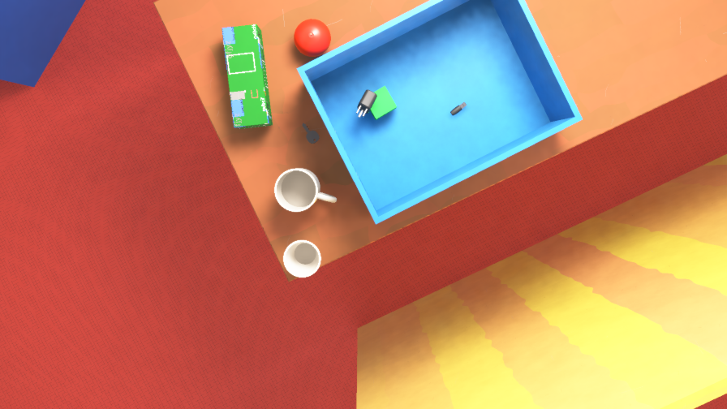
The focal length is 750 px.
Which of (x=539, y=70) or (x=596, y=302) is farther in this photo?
(x=596, y=302)

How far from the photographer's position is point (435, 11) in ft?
4.47

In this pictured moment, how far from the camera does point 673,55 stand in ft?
4.75

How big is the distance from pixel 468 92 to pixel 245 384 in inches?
55.26

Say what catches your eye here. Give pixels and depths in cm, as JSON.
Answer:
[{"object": "cup", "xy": [302, 258], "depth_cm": 146.4}, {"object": "box", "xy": [247, 76], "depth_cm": 137.9}, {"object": "block", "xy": [382, 103], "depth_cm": 140.3}]

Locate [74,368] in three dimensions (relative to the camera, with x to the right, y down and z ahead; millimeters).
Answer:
(-942, 535, 2429)

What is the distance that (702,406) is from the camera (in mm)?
2448

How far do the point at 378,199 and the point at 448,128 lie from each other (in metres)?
0.19

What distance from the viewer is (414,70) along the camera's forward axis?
1.45m

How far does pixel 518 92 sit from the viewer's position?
57.03 inches

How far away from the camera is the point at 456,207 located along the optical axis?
240.6cm

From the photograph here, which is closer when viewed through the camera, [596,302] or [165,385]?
[596,302]

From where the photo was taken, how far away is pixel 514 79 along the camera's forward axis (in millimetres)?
1447

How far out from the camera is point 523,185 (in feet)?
7.88

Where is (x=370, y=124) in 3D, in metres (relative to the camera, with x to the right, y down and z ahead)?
(0.013, -0.155, 1.451)

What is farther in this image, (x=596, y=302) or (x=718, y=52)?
(x=596, y=302)

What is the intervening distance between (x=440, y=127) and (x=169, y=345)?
1.39 meters

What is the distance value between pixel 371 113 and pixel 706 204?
101.6cm
